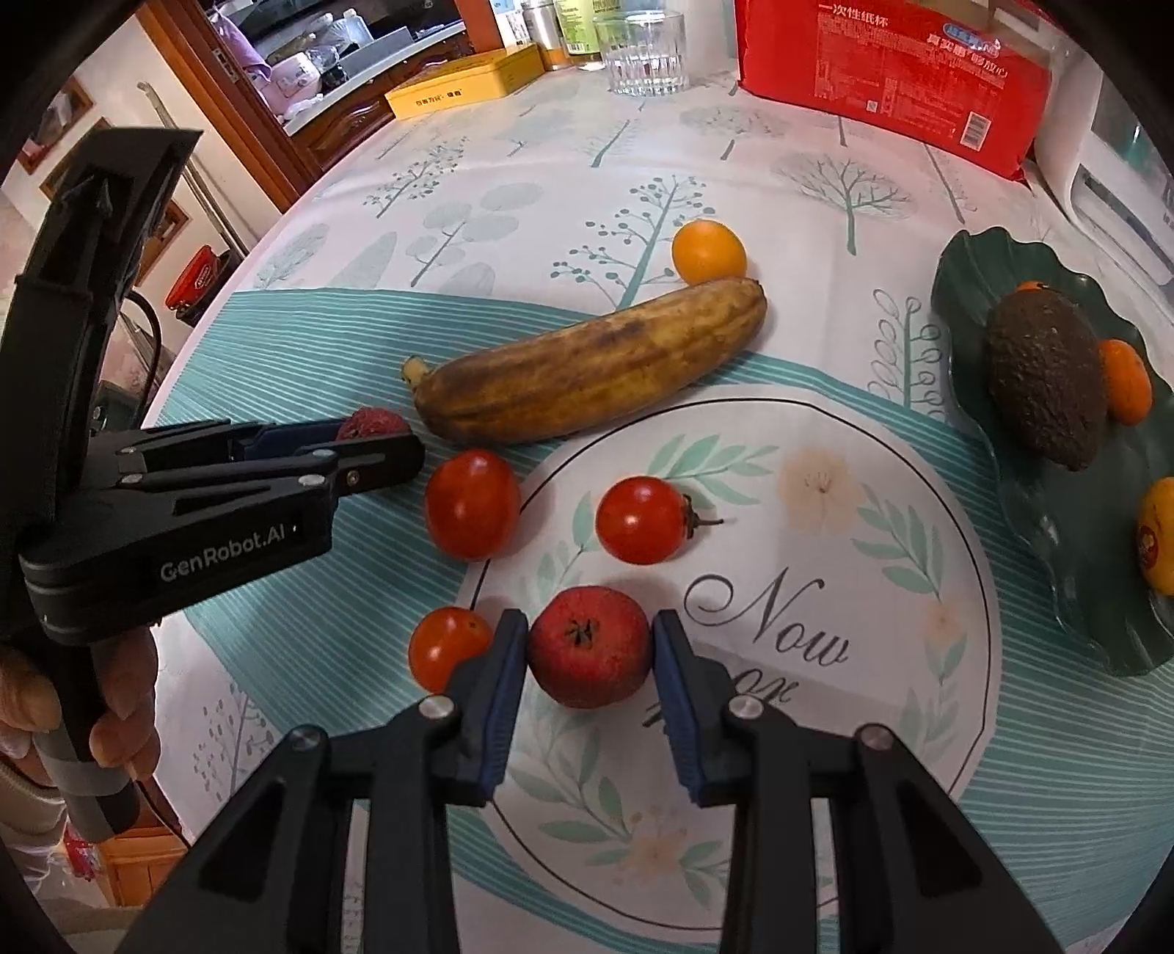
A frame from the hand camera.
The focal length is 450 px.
If a depth image from this camera shows near things brighter, would the bigger red fruit at (588,647) appear brighter than the yellow fruit at (706,253)?
Yes
Assuming identical actual sizes, which would cover fewer pixels: the yellow fruit at (706,253) or the bigger red fruit at (588,647)?
The yellow fruit
Sorting the bigger red fruit at (588,647) and the banana by pixel row counted from the top, largest first, which ends up first in the list: the banana or the bigger red fruit at (588,647)?
The bigger red fruit
